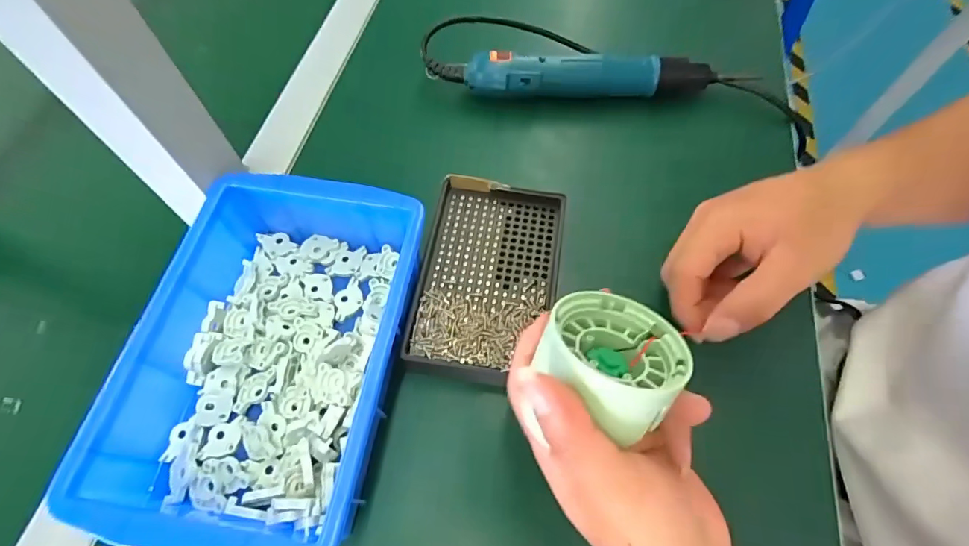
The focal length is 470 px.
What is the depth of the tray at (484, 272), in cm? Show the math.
Edge pixels: (504, 184), (468, 367)
True span ≈ 12.5 cm
Span in pixels = √((504 - 468)² + (367 - 184)²) = 187 px
Distance from the camera = focal length × true span / span in pixels = 470 × 12.5 / 187 = 31.4 cm
